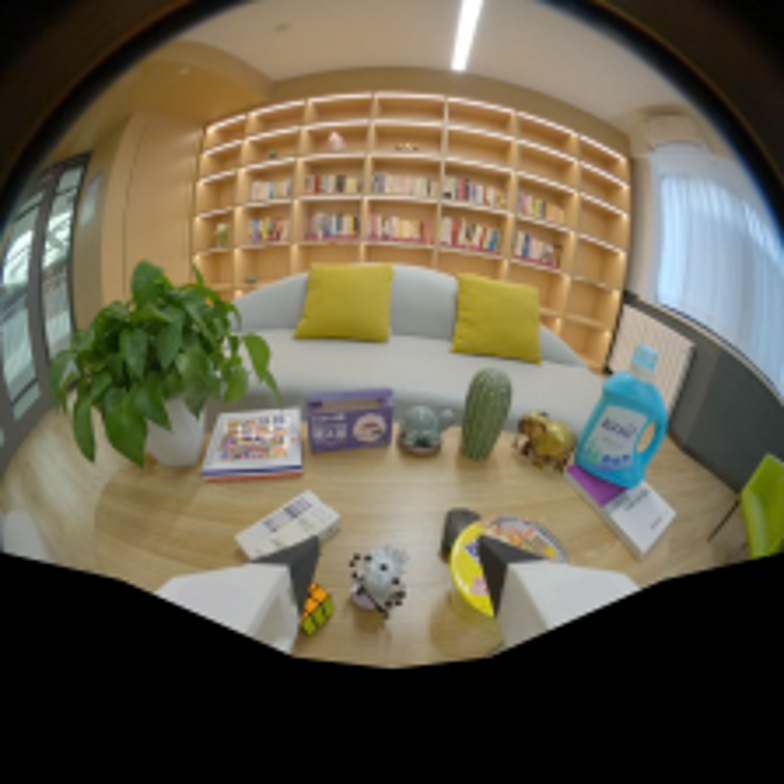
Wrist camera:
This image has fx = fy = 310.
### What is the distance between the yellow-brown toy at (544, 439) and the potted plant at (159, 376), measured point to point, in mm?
From the yellow-brown toy at (544, 439) to the potted plant at (159, 376) it is 652 mm.

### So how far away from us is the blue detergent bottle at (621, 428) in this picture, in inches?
The range from the camera to the blue detergent bottle at (621, 428) is 17.2 in.

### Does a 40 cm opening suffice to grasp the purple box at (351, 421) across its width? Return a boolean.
True

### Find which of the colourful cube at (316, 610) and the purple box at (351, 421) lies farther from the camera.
Of the colourful cube at (316, 610) and the purple box at (351, 421), the one sitting further away is the purple box.

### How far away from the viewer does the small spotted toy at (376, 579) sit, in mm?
In this image, the depth of the small spotted toy at (376, 579) is roughly 259 mm.

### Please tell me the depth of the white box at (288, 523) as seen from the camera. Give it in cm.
Seen from the camera, the white box at (288, 523) lies at a depth of 38.1 cm.

